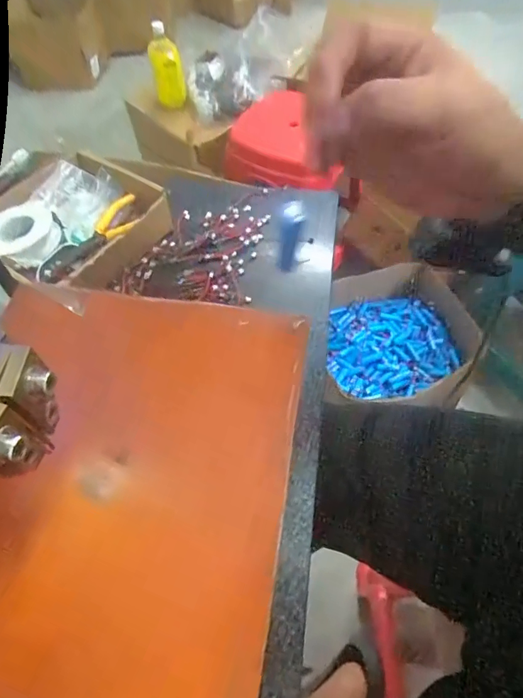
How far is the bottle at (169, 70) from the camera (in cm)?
113.2
